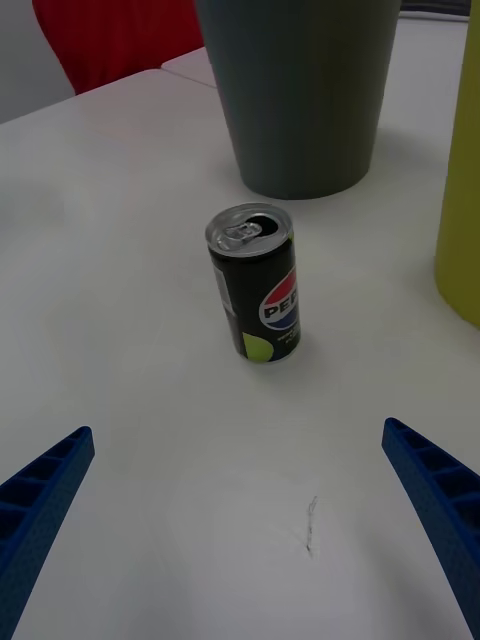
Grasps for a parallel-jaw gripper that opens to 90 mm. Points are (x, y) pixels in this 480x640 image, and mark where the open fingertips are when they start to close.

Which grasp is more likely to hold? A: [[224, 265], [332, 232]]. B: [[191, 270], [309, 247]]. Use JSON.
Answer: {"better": "B", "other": "finger_hits_object"}

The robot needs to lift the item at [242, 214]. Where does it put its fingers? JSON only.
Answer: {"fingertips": [[196, 274], [310, 259]]}

